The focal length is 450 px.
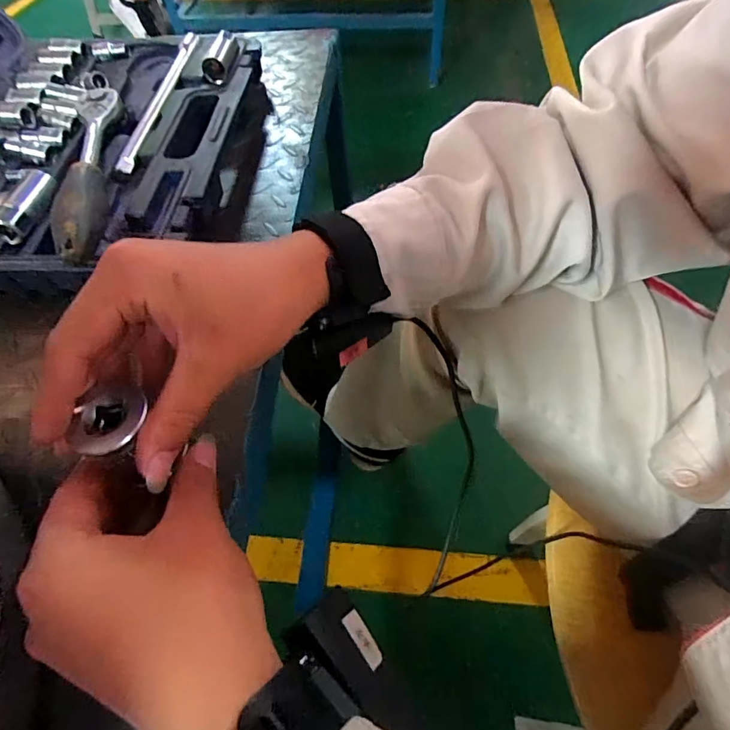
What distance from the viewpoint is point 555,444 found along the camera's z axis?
404 millimetres

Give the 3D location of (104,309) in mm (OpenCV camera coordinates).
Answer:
(-109, -23, 189)

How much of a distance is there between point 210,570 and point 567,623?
419 mm

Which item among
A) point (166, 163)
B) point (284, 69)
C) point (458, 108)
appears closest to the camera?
point (166, 163)

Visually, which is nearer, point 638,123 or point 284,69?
point 638,123

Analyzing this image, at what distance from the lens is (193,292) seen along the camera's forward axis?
20.2 cm

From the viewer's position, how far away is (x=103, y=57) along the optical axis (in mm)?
508

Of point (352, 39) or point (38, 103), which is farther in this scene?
point (352, 39)

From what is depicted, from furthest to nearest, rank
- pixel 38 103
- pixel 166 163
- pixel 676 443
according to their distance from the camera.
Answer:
pixel 38 103 > pixel 166 163 > pixel 676 443

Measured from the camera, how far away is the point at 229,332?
0.213 metres

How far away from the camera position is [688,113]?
9.57 inches

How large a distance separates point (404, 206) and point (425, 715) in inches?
29.77

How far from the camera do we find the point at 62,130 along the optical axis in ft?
1.408

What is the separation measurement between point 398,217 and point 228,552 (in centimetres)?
19.1

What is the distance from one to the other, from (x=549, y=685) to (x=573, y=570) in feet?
1.239

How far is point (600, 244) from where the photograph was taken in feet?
0.946

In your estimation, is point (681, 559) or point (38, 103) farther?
point (38, 103)

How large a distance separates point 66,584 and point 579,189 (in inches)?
12.60

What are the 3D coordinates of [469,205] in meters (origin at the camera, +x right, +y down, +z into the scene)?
(0.062, -0.094, 0.265)

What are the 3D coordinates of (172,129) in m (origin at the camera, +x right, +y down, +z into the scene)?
(-0.180, -0.220, 0.420)

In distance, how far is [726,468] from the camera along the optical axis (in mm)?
292

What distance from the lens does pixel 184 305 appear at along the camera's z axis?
20.1 centimetres

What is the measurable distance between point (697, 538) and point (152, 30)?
223.1 centimetres
